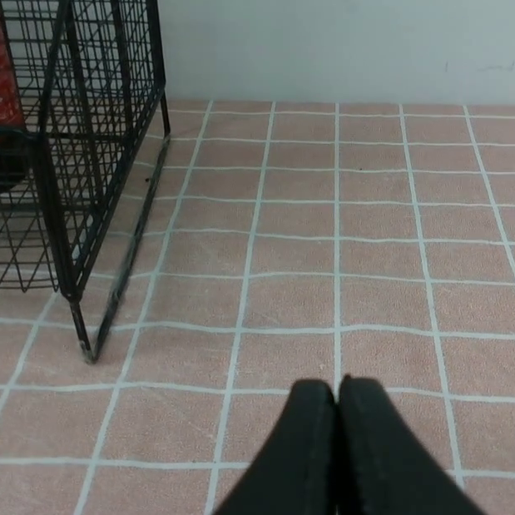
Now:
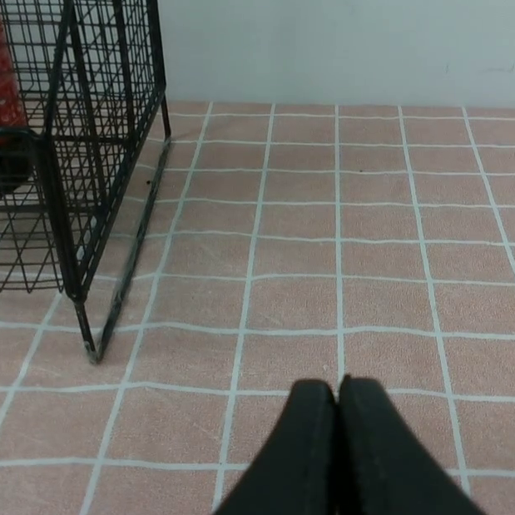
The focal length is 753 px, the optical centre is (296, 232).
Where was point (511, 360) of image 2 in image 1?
[509, 360]
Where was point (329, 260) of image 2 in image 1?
[327, 259]
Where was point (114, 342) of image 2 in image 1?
[110, 341]
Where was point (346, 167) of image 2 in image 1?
[346, 165]
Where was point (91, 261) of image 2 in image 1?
[86, 260]
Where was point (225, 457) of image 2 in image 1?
[219, 455]
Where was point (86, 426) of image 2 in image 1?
[80, 425]
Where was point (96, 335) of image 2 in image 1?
[92, 334]
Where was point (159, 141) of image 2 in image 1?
[158, 139]
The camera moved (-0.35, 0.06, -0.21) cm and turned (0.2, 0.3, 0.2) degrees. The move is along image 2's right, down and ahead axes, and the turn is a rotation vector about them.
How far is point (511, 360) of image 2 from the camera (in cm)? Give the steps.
Same point in image 1: (509, 360)
Lens distortion: small
With the camera's turn undone = (509, 360) rotated by (-0.2, -0.3, -0.2) degrees = (505, 362)
Shift in x = 505 - 511 = -6 px, too small to triangulate
Depth ~ 37.7 cm
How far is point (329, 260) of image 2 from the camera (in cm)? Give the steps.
Same point in image 1: (327, 259)
Lens distortion: small
With the camera's turn undone = (327, 259) rotated by (-0.2, -0.3, -0.2) degrees = (323, 262)
Shift in x = 323 - 329 = -6 px, too small to triangulate
Depth ~ 44.6 cm
